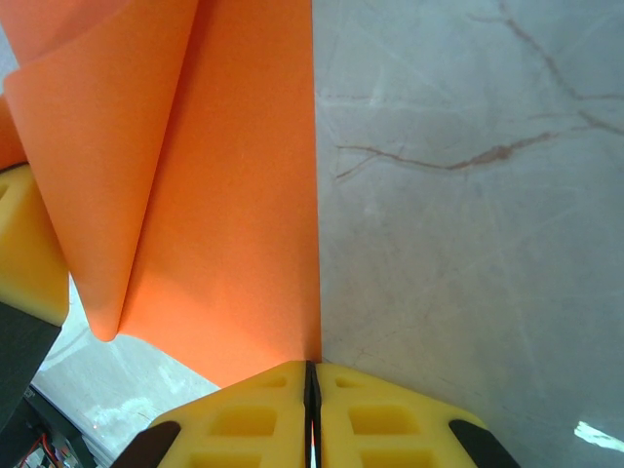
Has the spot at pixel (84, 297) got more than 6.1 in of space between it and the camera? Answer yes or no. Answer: No.
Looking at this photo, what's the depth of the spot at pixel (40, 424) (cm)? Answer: 37.4 cm.
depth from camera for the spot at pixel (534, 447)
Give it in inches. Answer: 2.5 in.
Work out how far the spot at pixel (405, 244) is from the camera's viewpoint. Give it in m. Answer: 0.063 m.
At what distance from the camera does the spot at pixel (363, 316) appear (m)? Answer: 0.075 m.
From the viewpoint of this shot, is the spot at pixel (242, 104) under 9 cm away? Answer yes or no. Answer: Yes.
